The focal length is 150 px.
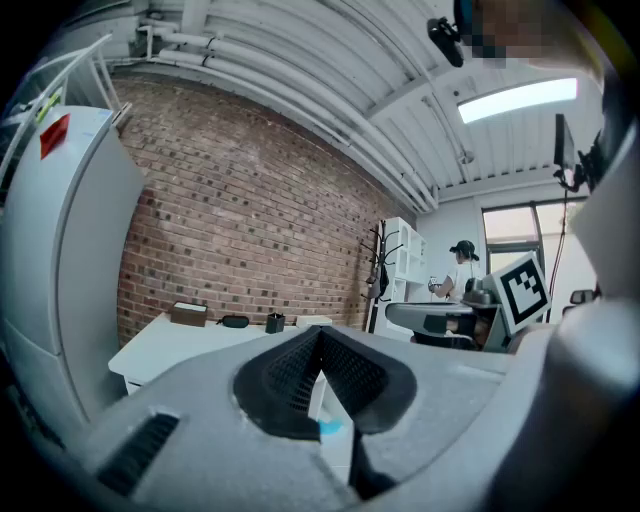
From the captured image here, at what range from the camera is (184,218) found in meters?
0.733

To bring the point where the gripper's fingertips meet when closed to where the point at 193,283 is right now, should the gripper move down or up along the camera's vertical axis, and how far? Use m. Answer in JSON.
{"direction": "down", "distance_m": 0.139}

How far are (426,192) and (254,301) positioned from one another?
252.6 centimetres

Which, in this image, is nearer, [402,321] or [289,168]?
[402,321]

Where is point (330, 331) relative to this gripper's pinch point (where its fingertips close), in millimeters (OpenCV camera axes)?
(-1, 3, -10)

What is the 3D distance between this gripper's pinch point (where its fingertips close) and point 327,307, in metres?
1.300

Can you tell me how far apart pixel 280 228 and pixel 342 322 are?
1081 millimetres

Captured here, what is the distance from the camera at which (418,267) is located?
1896mm

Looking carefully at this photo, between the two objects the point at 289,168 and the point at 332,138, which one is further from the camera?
the point at 332,138

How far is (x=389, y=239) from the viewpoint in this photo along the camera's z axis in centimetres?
152.7

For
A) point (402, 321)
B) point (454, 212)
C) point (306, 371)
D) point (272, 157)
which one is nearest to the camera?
point (306, 371)

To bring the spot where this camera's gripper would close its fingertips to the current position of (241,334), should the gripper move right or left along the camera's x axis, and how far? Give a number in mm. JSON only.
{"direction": "left", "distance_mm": 462}

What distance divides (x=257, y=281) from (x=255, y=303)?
0.156 metres

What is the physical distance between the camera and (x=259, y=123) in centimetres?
99.7

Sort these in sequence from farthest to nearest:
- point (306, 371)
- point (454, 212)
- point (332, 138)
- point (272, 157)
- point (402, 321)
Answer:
point (454, 212) > point (332, 138) > point (272, 157) > point (402, 321) > point (306, 371)

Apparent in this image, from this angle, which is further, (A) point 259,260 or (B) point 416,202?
(B) point 416,202

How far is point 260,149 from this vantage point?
1012mm

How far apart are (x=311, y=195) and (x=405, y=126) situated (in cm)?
146.8

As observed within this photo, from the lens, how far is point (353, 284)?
1.534 meters

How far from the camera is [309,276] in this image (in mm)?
1237

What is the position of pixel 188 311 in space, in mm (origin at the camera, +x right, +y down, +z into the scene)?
(-716, 323, 636)

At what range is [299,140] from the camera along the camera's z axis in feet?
3.991

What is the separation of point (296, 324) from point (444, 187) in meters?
3.168

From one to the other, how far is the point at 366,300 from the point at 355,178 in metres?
1.422

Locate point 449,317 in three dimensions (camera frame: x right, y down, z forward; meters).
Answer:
(0.133, 0.067, 0.120)

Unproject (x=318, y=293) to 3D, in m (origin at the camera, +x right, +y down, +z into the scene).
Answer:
(-0.014, 0.358, 1.280)

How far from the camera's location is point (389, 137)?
1.511 m
